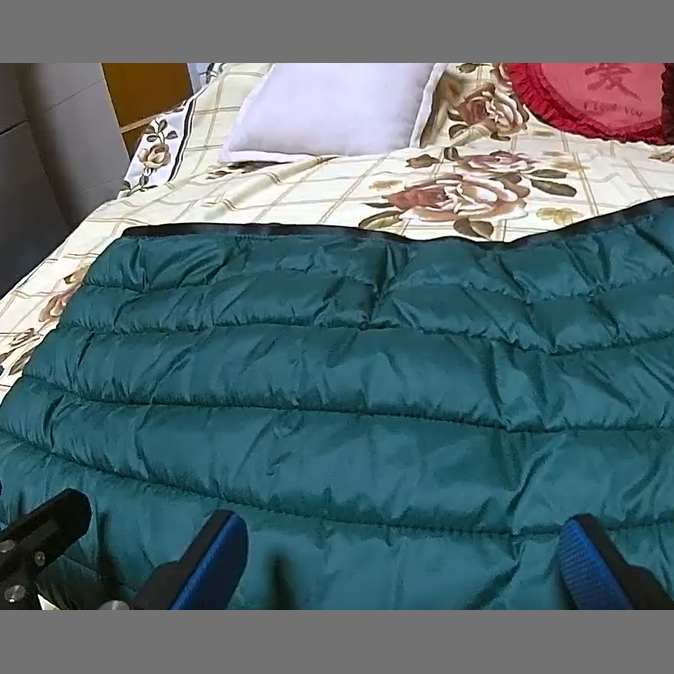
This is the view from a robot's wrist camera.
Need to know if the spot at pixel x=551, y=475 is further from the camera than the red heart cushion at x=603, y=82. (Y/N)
N
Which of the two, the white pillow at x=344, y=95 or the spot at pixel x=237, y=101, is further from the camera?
the spot at pixel x=237, y=101
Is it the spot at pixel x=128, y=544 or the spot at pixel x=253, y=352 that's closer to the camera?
the spot at pixel x=128, y=544
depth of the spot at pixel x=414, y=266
236 millimeters
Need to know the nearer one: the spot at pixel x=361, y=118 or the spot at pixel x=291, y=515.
the spot at pixel x=291, y=515
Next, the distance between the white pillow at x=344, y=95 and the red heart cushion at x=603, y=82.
588 millimeters
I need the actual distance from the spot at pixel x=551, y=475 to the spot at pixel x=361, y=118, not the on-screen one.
802 millimeters
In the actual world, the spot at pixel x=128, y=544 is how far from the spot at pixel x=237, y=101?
1032 millimeters
